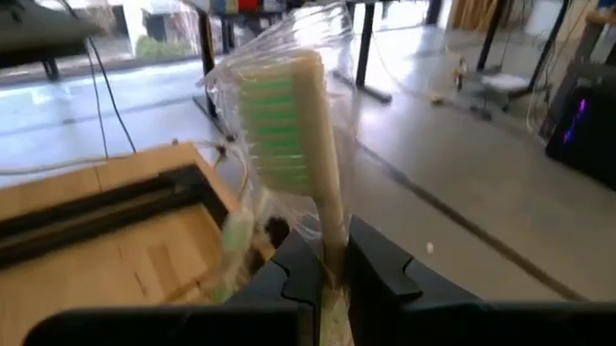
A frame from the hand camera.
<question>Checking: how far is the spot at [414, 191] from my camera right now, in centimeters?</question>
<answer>202.2 cm</answer>
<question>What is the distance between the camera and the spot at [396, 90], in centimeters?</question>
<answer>322.6 cm</answer>
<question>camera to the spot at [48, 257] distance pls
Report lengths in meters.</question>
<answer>0.431 m</answer>
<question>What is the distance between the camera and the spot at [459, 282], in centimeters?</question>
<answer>149.9 cm</answer>
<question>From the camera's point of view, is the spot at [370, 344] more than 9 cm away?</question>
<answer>no</answer>
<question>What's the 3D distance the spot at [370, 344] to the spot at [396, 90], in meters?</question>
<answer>3.342 m</answer>
